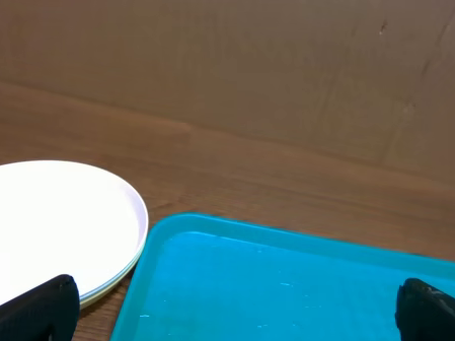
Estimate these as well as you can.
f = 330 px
What is the fingertip distance to the turquoise tray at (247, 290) (cm)? Number only.
Answer: 22.1
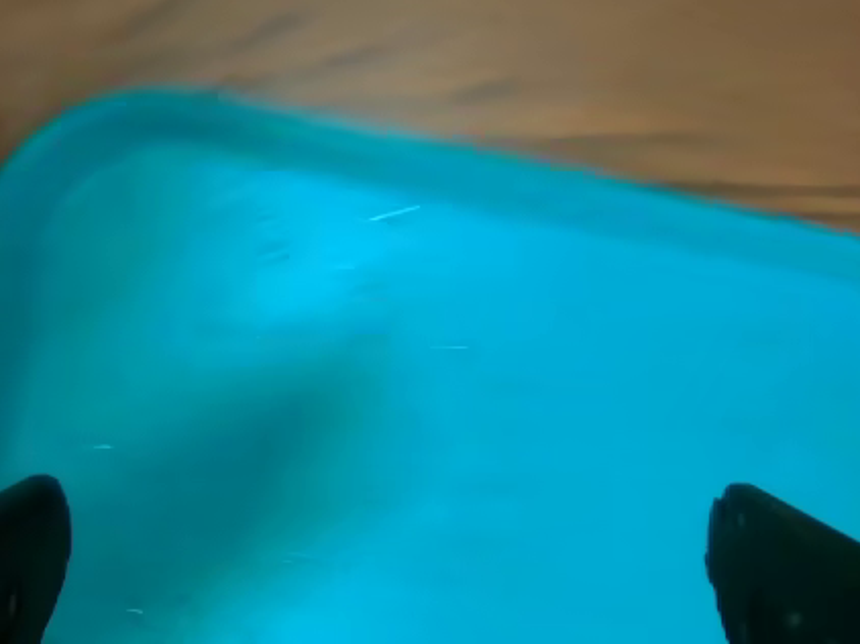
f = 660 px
What is the fingertip distance to the turquoise tray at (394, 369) (cm)? Number only.
Answer: 13.1
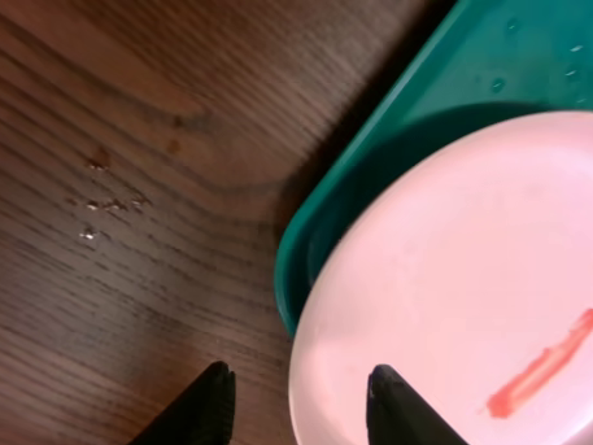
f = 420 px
What is the fingertip distance to the white plate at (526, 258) (cm)? Number only.
Answer: 11.9
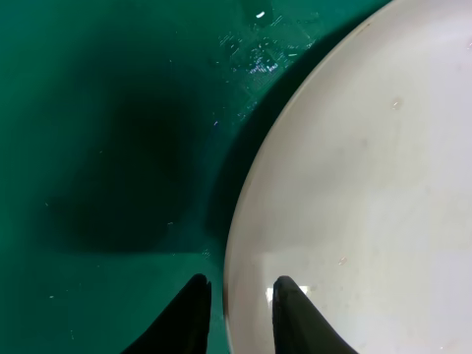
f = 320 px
What is the fingertip distance to the white plate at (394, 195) (cm)? Number only.
Answer: 6.2
